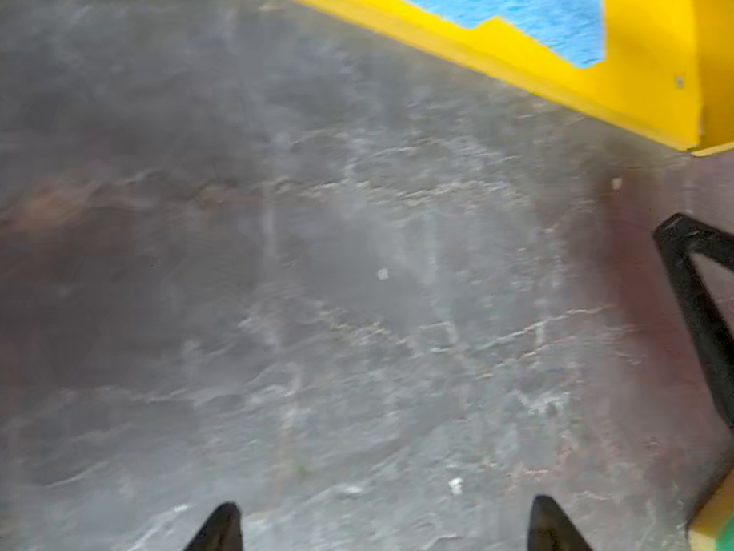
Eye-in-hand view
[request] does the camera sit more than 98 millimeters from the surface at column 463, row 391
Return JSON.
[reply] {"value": true}
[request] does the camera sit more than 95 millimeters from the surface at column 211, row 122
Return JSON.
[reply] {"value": true}
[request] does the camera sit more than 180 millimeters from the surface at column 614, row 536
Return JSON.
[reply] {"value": true}
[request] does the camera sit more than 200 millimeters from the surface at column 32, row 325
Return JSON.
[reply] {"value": false}
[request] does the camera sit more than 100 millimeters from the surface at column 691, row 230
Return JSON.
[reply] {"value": true}
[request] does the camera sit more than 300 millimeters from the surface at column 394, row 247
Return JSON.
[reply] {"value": false}
